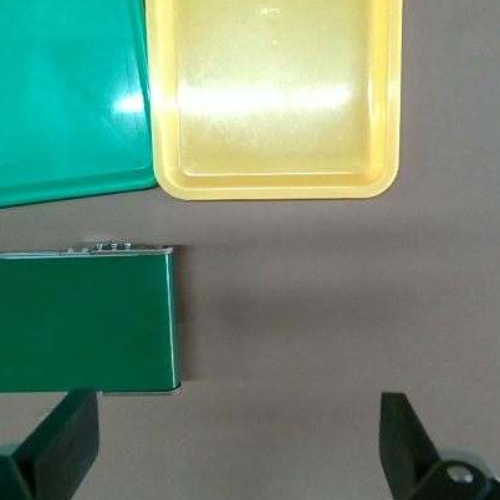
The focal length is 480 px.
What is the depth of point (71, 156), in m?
0.55
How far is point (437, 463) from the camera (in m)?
0.11
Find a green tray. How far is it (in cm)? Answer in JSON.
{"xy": [25, 20], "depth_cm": 52.2}
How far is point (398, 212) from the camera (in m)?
0.56
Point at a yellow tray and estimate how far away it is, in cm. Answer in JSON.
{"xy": [276, 21], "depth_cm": 52.1}
